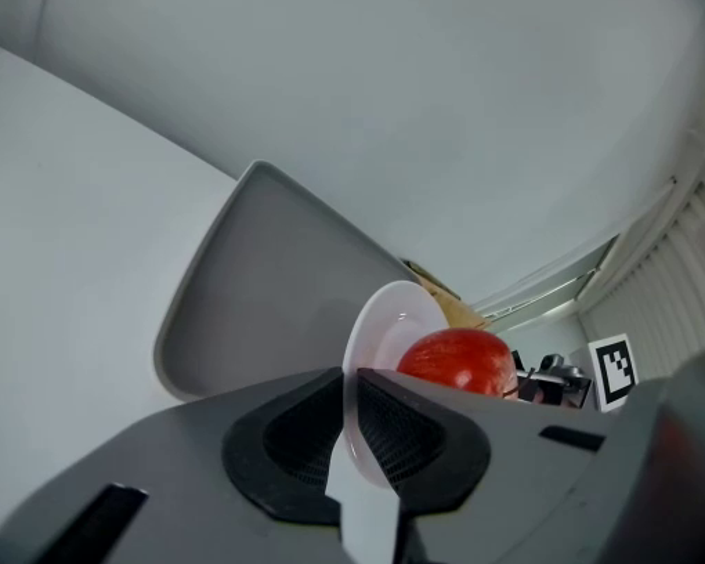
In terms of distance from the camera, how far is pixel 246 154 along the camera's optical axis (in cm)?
30.8

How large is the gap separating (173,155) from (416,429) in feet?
0.98

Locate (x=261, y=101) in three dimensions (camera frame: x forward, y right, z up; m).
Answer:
(0.240, -0.138, 0.278)

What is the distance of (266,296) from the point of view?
0.17 metres

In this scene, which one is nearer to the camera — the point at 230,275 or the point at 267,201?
the point at 230,275

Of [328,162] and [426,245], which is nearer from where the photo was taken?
[328,162]

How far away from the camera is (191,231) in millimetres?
151

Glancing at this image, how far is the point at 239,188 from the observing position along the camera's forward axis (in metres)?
0.18

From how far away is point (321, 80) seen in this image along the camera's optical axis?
0.760 ft

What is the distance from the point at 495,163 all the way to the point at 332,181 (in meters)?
0.38

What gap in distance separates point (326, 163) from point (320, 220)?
0.530ft

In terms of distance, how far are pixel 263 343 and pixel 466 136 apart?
0.48 metres

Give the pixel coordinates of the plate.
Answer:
(379, 328)

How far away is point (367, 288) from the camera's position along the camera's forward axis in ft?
0.98

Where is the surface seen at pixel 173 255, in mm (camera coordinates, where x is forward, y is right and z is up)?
(132, -141, 20)

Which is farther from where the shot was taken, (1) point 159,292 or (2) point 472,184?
(2) point 472,184

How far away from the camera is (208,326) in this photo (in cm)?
12.5

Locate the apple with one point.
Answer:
[456,361]

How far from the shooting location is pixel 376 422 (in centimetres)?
9.1
